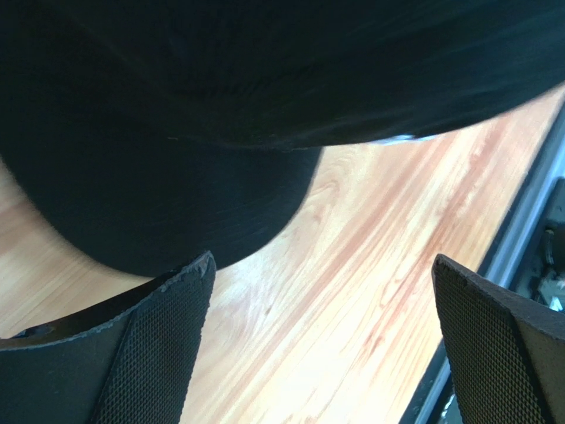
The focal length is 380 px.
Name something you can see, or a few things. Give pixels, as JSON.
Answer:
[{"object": "black cap", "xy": [207, 106]}]

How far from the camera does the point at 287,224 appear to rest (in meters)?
0.245

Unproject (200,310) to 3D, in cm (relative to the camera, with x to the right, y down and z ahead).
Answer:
(-2.8, 3.4, 13.7)

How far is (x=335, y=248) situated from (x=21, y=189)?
17.5 cm

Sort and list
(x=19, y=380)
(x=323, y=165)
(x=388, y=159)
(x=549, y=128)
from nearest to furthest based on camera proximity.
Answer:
(x=19, y=380), (x=323, y=165), (x=388, y=159), (x=549, y=128)

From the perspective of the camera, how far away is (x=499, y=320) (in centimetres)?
8.6

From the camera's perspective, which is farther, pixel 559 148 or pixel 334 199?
pixel 559 148

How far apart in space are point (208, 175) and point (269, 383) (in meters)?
0.127

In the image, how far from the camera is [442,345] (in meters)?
0.309

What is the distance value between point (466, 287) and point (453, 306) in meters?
0.013

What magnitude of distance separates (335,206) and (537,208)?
288 millimetres

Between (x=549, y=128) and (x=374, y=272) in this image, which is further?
(x=549, y=128)

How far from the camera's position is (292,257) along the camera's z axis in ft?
0.801

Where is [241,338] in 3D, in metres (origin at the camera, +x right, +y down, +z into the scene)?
(-0.023, 0.073, 0.222)

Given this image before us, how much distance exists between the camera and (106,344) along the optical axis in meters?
0.081

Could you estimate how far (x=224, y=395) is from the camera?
214 millimetres

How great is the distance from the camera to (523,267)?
370 mm

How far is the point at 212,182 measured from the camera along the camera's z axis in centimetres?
21.8
